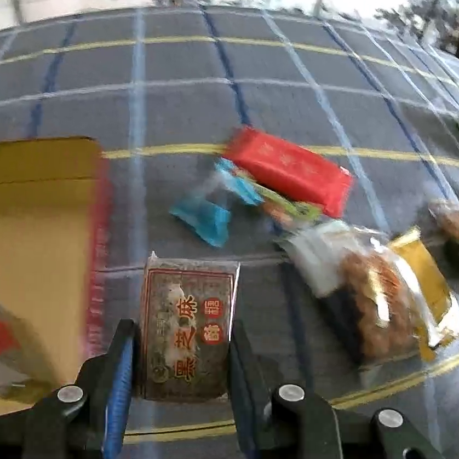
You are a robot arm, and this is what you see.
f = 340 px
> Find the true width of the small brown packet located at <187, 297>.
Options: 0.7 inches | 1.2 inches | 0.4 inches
1.2 inches
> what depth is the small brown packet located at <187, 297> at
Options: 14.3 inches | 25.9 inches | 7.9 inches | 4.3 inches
4.3 inches
